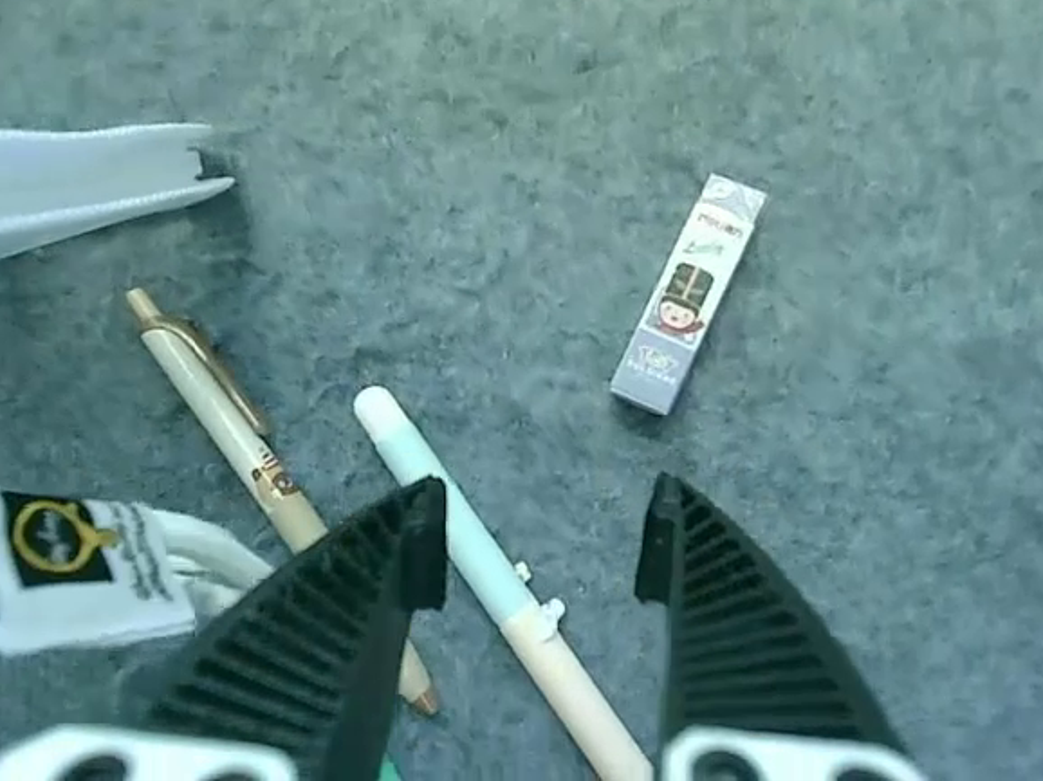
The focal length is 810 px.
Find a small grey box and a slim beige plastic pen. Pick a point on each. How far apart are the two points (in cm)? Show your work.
Small grey box: pixel (684, 303), depth ≈ 20.1 cm
Slim beige plastic pen: pixel (217, 401), depth ≈ 22.7 cm
Gap in the image plane ≈ 12.7 cm
Depth gap = 22.7 - 20.1 = 2.6 cm
Distance = √(gap in the image plane² + depth gap²) = √(12.7² + 2.6²) = 13.0 cm
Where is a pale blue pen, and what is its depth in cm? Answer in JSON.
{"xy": [403, 450], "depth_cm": 21.5}
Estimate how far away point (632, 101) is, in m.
0.227
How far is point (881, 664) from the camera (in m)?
0.200
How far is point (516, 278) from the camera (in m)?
0.225
